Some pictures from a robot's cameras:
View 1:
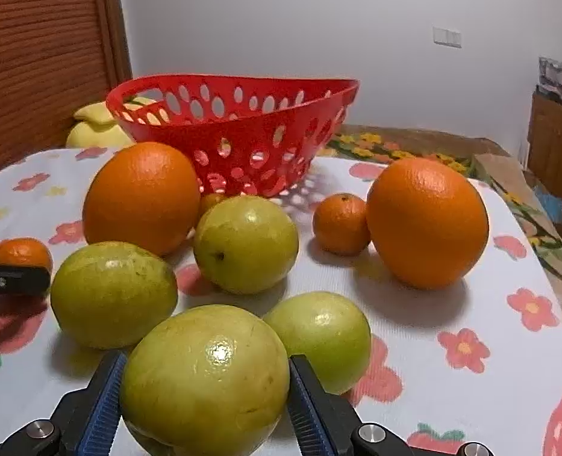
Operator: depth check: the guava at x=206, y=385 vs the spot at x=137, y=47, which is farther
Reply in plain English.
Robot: That's the spot at x=137, y=47.
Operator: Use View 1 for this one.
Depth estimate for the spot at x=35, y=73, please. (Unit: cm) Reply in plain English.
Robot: Depth: 86.1 cm.
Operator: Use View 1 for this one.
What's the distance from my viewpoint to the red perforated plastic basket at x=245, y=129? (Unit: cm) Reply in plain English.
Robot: Roughly 25.4 cm.
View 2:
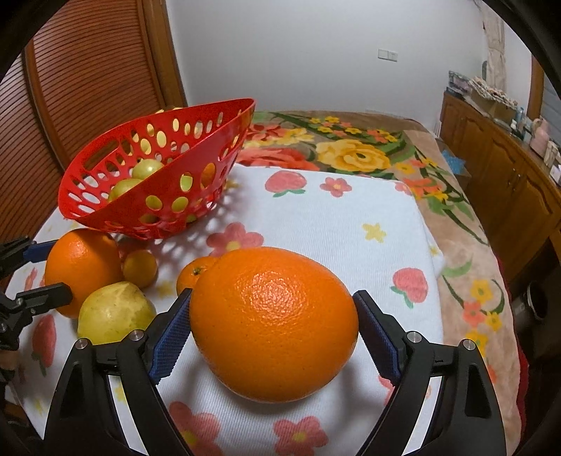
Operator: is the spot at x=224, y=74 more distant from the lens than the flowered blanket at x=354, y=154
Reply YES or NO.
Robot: YES
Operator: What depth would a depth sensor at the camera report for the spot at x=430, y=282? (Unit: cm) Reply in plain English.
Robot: 14.8 cm or so.
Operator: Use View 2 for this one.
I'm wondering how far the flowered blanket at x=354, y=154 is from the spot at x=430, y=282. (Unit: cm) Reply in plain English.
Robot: I get 77.7 cm.
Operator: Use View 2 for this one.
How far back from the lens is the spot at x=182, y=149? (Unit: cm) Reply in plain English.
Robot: Somewhere near 28.7 cm.
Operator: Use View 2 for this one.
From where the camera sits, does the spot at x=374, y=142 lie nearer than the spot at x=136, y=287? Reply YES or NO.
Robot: NO
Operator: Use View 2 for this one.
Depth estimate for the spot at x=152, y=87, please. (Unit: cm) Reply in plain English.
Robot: 87.1 cm or so.
